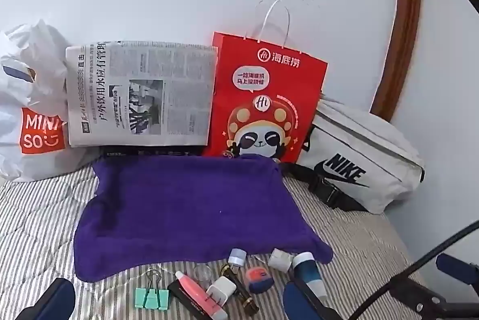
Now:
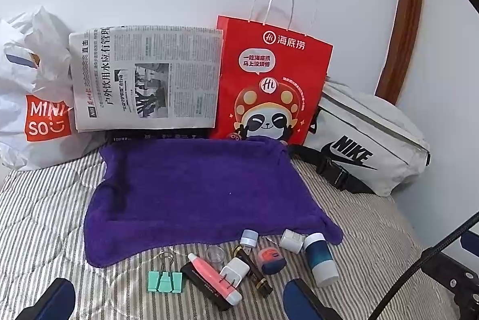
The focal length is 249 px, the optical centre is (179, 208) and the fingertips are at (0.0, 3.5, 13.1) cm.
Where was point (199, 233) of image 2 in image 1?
[188, 251]
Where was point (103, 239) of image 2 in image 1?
[92, 254]
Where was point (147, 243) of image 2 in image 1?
[136, 260]
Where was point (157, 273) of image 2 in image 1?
[144, 289]
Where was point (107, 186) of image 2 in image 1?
[98, 201]
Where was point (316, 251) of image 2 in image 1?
[305, 271]
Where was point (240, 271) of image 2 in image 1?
[226, 290]
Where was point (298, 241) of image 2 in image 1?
[286, 261]
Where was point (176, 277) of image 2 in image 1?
[163, 294]
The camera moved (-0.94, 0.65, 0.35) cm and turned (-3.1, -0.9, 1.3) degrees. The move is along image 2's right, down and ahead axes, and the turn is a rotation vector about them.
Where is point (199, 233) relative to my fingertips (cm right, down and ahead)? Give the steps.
In image 1: (188, 251)
Lens distortion: small
Corrected for the turn = (188, 251) rotated by (3.1, 0.9, -1.3) degrees = (193, 237)
Disparity in x = 193 - 199 = -6 px, too small to triangulate
Estimated depth: about 33.6 cm
Right of the camera = (x - centre x) * depth / focal length = (199 - 179) * 33.6 / 249 = 2.7 cm
Down from the camera = (y - centre y) * depth / focal length = (233 - 208) * 33.6 / 249 = 3.4 cm
From the fingertips = (right, down, depth) - fingertips = (2.7, 3.4, 33.6) - (0.0, 3.5, 13.1) = (2.7, -0.1, 20.5) cm
Between the fingers? no
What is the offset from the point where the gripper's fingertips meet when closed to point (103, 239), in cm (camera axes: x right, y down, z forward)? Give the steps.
In image 1: (92, 254)
Lens distortion: small
Corrected for the turn = (92, 254) rotated by (3.1, 0.9, -1.3) degrees = (98, 242)
Disparity in x = 98 - 103 = -5 px, too small to triangulate
Estimated depth: about 31.2 cm
Right of the camera: about -9.9 cm
Down from the camera: about 3.9 cm
From the fingertips = (right, down, depth) - fingertips = (-9.9, 3.9, 31.2) - (0.0, 3.5, 13.1) = (-9.9, 0.4, 18.1) cm
Between the fingers? no
